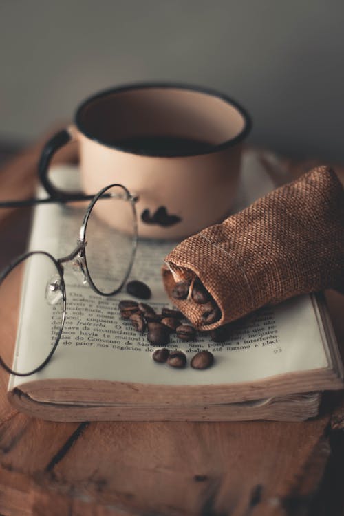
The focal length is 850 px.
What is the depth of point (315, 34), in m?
0.526
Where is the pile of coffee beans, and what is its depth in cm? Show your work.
Location: (164, 332)
Edge pixels: (122, 300), (208, 367)
Span in pixels = sqrt((208 - 122)^2 + (367 - 300)^2) = 109 px
Physical span: about 4.4 cm
Distance from the camera = focal length * physical span / span in pixels = 850 * 4.4 / 109 = 34.3 cm
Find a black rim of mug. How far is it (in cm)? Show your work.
Location: (166, 86)
Edge pixels: (76, 113), (250, 123)
Span in pixels = sqrt((250 - 76)^2 + (123 - 113)^2) = 174 px
Physical span: about 8.1 cm
Distance from the camera = focal length * physical span / span in pixels = 850 * 8.1 / 174 = 39.6 cm
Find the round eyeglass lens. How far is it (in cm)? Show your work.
Location: (111, 240)
Edge pixels: (105, 294), (116, 185)
Span in pixels = sqrt((116 - 105)^2 + (294 - 185)^2) = 110 px
Physical span: about 5.0 cm
Distance from the camera = focal length * physical span / span in pixels = 850 * 5.0 / 110 = 38.6 cm
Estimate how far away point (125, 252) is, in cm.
39.3
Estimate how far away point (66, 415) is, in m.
0.324
